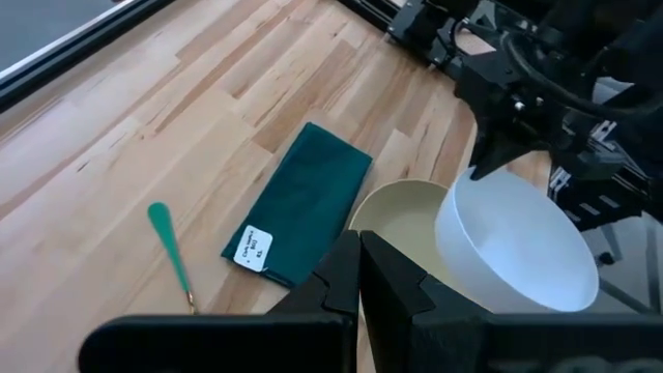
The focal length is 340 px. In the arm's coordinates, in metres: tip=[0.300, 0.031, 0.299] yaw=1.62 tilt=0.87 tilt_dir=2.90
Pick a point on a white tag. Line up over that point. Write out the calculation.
White tag: at (254, 245)
Spot straight below the gripper: (254, 329)
Offset right in the picture ≈ -0.012 m
Offset up in the picture ≈ 0.092 m
Picture right, in the arm's axes = (cos(yaw), sin(yaw)) = (cos(1.62), sin(1.62)) = (-0.049, 0.999)
Picture up, in the arm's axes = (-sin(yaw), cos(yaw)) = (-0.999, -0.049)
Move = offset right × picture right + offset up × picture up = -0.012 × (-0.049, 0.999) + 0.092 × (-0.999, -0.049) = (-0.091, -0.016) m
Target = tip + move = (0.300, 0.031) + (-0.091, -0.016) = (0.209, 0.015) m
Distance to move = √((-0.091)² + (-0.016)²) = 0.092 m
Lined up before moving (within 0.02 m)? 0.092 ≥ 0.02, so no
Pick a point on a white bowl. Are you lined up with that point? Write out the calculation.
White bowl: at (512, 247)
Spot straight below the gripper: (254, 329)
Offset right in the picture ≈ 0.252 m
Offset up in the picture ≈ 0.077 m
Picture right, in the arm's axes = (cos(yaw), sin(yaw)) = (cos(1.62), sin(1.62)) = (-0.049, 0.999)
Picture up, in the arm's axes = (-sin(yaw), cos(yaw)) = (-0.999, -0.049)
Move = offset right × picture right + offset up × picture up = 0.252 × (-0.049, 0.999) + 0.077 × (-0.999, -0.049) = (-0.089, 0.248) m
Target = tip + move = (0.300, 0.031) + (-0.089, 0.248) = (0.211, 0.279) m
Distance to move = √((-0.089)² + 0.248²) = 0.263 m
Lined up (within 0.02 m)? 0.263 ≥ 0.02, so no
